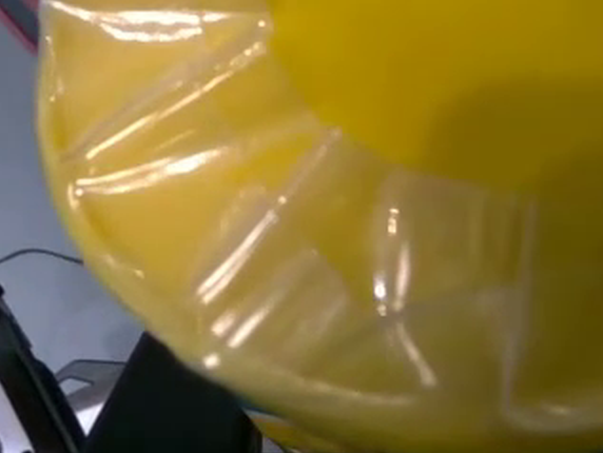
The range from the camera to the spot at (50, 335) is 4.2 feet.
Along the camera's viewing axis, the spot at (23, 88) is 4.9 feet out.
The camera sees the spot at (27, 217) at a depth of 4.5 feet.
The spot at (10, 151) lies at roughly 4.7 feet from the camera.
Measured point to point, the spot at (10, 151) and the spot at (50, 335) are 1.5 feet apart.
